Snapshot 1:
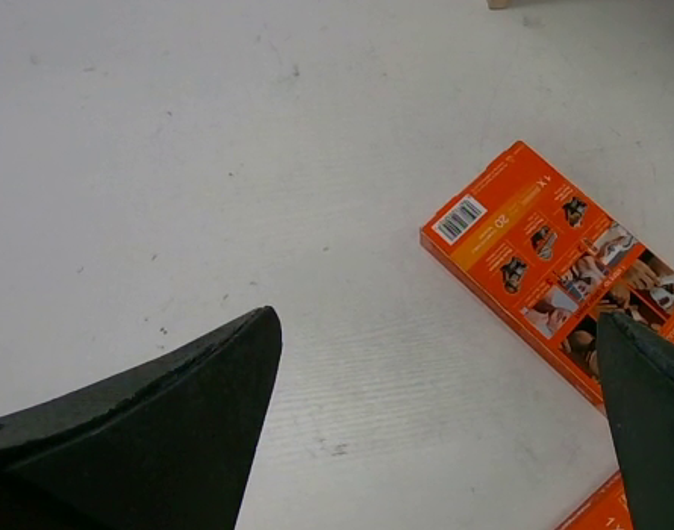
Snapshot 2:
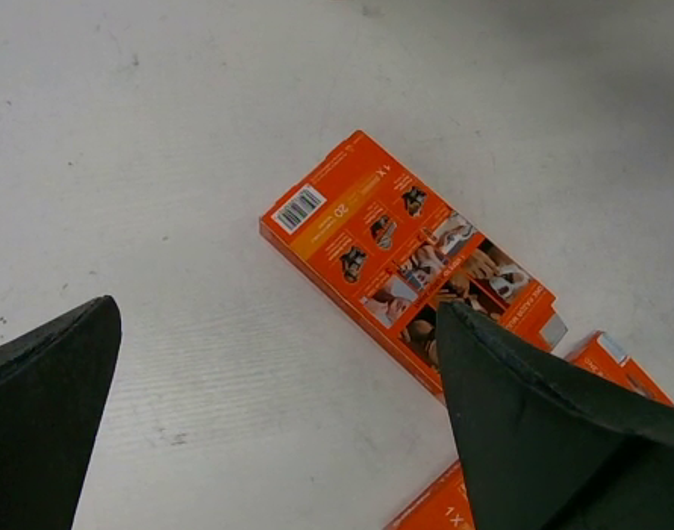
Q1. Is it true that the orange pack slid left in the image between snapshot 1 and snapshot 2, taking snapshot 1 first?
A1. yes

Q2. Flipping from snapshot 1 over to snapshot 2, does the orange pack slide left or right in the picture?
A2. left

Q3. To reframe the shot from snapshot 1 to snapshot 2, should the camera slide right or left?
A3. right

